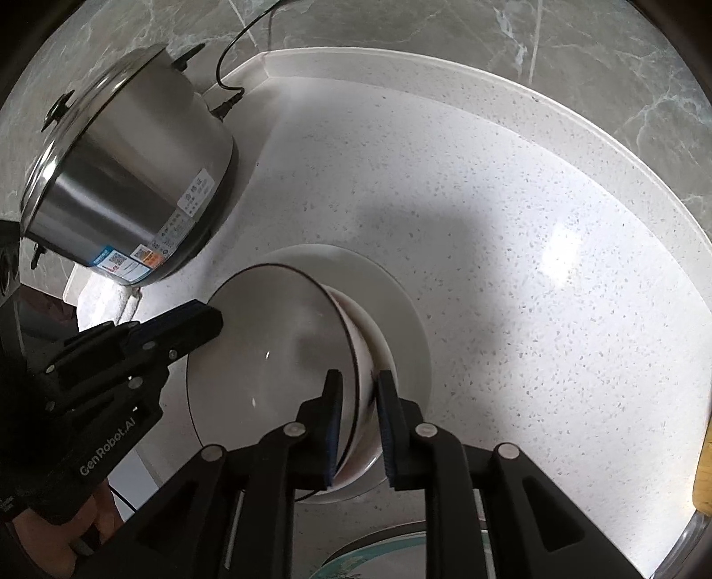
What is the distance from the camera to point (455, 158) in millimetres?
213

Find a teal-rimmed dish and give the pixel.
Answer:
[392, 552]

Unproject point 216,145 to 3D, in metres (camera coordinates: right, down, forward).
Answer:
(-0.133, -0.154, 0.202)

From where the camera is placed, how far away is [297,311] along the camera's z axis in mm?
159

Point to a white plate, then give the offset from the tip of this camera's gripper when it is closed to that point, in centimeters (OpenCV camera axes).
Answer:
(401,321), offset (3.0, -2.6, 5.8)

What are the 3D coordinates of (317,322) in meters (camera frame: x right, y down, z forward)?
(-0.023, 0.009, 0.157)

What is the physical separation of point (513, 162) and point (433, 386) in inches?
8.44

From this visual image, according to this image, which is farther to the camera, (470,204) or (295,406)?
(470,204)

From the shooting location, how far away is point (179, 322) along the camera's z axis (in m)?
0.11

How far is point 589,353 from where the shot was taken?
150 mm

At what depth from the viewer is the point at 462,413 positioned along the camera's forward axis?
165mm

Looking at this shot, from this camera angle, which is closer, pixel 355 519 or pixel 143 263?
pixel 355 519

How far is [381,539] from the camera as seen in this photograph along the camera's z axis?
0.14m

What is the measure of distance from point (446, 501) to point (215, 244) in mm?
287

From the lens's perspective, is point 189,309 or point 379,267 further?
point 379,267

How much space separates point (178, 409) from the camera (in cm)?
21.9

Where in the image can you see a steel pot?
(120,201)

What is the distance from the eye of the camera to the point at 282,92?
1.009 feet

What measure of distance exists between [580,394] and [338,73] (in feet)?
1.56

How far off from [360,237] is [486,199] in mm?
112
